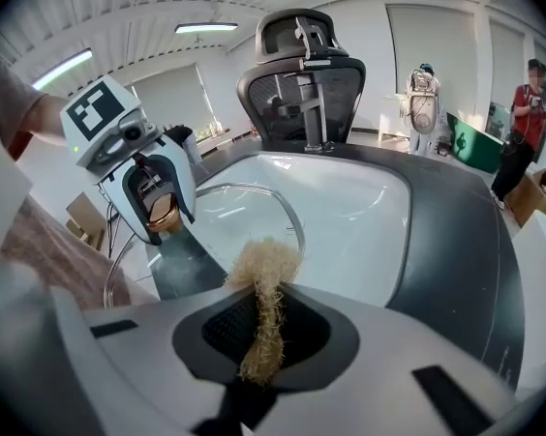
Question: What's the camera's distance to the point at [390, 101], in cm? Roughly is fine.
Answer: Approximately 175 centimetres.

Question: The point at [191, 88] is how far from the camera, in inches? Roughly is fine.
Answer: Approximately 108 inches.

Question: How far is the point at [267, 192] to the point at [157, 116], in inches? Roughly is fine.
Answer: Approximately 174 inches.

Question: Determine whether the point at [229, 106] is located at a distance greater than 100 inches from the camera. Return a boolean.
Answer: True

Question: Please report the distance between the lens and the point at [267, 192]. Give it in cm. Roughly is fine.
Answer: Approximately 23 centimetres.

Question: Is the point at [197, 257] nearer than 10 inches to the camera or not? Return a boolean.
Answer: True

